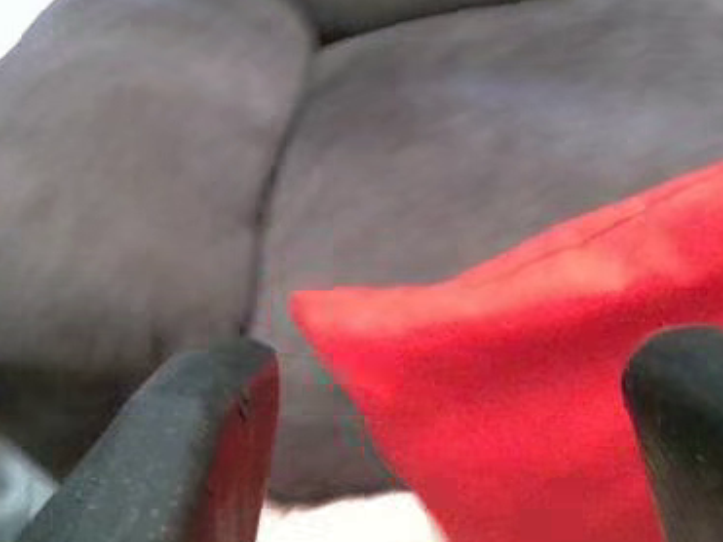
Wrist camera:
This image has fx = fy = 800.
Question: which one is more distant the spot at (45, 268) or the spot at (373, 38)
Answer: the spot at (373, 38)

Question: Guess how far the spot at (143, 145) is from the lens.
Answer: 617mm

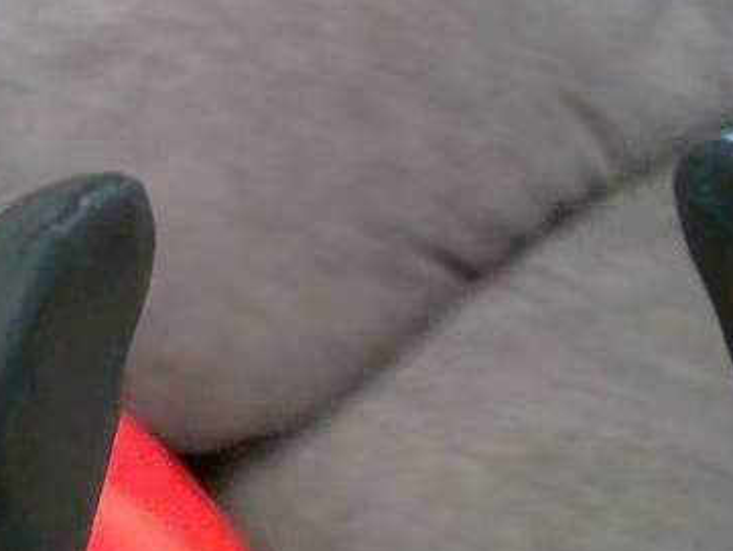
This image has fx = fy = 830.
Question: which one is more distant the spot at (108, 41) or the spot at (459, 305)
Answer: the spot at (459, 305)

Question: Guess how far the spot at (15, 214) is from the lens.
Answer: 78mm

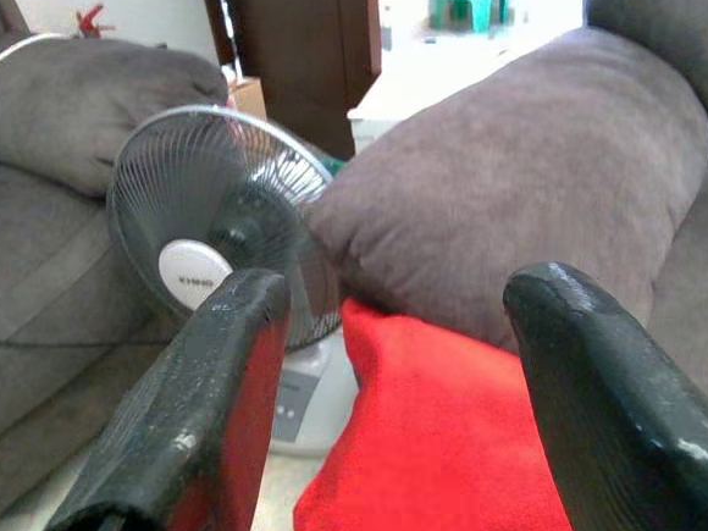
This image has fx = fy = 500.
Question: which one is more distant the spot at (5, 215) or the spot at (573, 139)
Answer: the spot at (5, 215)

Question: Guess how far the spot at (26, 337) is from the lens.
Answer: 614mm

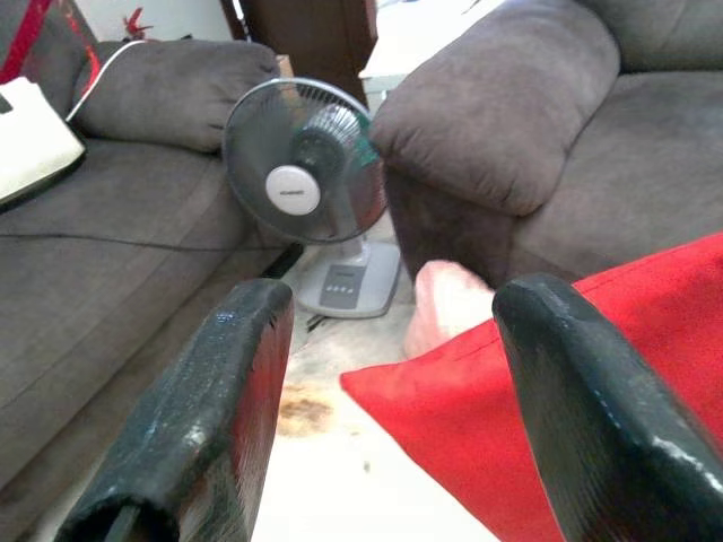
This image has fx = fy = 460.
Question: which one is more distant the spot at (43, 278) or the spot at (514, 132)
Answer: the spot at (43, 278)

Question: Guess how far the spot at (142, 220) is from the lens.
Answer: 837mm

